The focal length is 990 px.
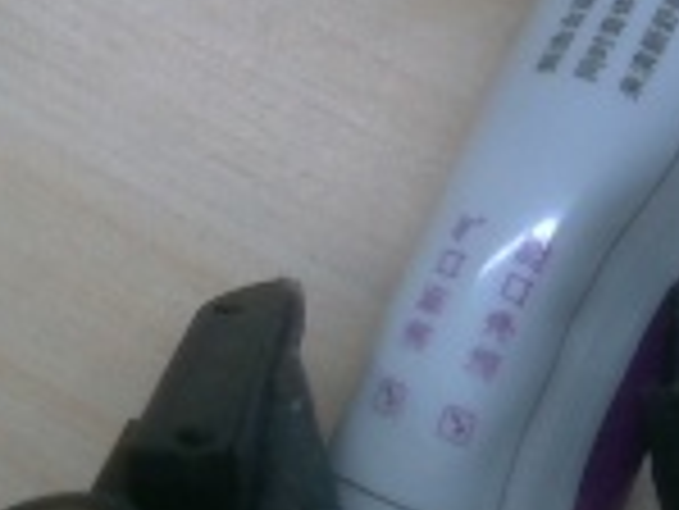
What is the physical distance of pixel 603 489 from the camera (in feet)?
0.30

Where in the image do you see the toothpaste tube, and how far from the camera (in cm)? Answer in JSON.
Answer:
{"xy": [667, 88], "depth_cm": 10.5}

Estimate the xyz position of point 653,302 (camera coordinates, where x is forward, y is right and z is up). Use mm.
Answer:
(92, 30, -5)

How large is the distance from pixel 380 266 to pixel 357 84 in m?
0.02

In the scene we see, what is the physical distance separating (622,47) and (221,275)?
0.05 m

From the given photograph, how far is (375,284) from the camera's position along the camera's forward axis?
123mm

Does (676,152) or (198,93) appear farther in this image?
(198,93)

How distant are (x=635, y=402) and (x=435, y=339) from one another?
0.070 feet

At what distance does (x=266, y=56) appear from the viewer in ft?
0.42

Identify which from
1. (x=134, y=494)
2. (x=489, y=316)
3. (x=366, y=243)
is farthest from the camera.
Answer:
(x=366, y=243)

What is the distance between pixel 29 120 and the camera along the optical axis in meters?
0.13

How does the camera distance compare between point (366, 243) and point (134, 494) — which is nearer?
point (134, 494)

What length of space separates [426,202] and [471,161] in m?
0.02

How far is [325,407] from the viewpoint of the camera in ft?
0.38

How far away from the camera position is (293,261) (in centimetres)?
12.3

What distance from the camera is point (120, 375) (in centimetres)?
12.1

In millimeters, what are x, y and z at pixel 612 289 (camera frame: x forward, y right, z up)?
(89, 25, -3)

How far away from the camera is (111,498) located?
0.07 metres
